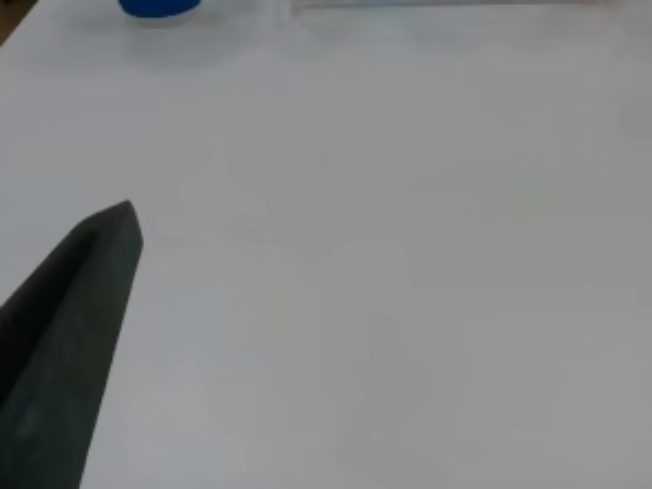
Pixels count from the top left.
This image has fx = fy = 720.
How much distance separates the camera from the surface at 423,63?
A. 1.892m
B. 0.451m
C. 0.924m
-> B
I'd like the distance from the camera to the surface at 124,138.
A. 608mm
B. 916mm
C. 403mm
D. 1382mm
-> C
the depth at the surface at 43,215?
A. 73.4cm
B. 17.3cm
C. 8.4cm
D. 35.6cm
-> D
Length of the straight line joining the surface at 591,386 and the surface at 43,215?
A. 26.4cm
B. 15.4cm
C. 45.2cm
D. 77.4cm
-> A
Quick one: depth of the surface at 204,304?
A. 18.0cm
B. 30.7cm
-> B
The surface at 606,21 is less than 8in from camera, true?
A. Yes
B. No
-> B
